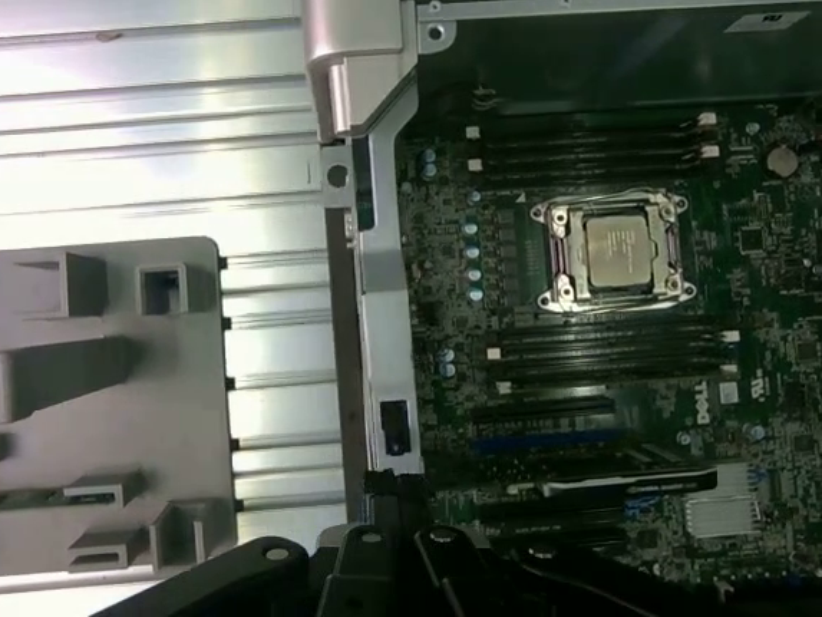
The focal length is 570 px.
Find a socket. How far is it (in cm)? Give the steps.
Position in the image: (619, 246)
Endpoints: (548, 256), (680, 247)
Apparent size = √((680 − 548)² + (256 − 247)²) = 132 px
True size ≈ 8.5 cm
Depth = focal length × true size / apparent size = 570 × 8.5 / 132 = 36.7 cm
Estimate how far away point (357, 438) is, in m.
0.353
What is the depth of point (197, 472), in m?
0.363
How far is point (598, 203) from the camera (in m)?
0.358
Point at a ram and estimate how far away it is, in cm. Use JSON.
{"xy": [6, 498], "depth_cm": 35.1}
